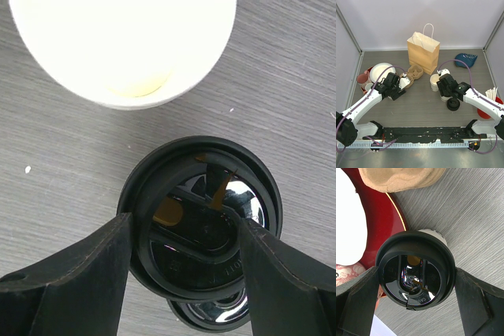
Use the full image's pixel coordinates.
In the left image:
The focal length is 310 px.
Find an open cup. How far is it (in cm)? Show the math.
Position in the image: (123, 39)
Opposite edges: (32, 55), (220, 55)
Apparent span = 220 − 32 = 188 px
True span ≈ 7.6 cm
Depth = focal length × true span / apparent span = 310 × 7.6 / 188 = 12.5 cm
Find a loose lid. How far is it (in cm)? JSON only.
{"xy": [189, 237], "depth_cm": 14.9}
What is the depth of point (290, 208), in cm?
28.9
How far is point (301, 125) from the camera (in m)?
0.28
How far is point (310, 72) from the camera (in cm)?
26.9
